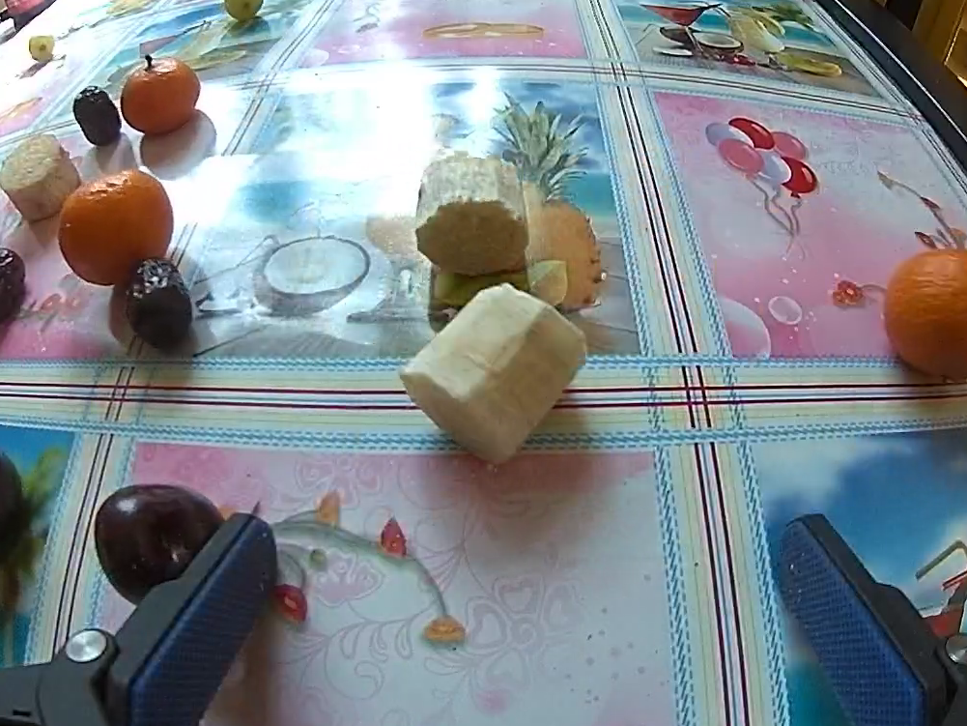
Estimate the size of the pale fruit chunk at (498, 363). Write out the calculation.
Actual span ~ 3.0 cm
Edges: (443, 428), (549, 306)
Apparent span = sqrt((549 - 443)**2 + (428 - 306)**2) = 162 px
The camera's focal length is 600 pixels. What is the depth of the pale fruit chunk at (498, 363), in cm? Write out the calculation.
Distance from the camera = focal length * actual span / apparent span = 600 * 3.0 / 162 = 11.1 cm
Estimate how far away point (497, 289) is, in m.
0.114
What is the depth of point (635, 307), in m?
0.144
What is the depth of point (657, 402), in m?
0.128
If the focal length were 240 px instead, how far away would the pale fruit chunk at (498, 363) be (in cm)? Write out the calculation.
Distance from the camera = focal length * actual span / apparent span = 240 * 3.0 / 162 = 4.4 cm
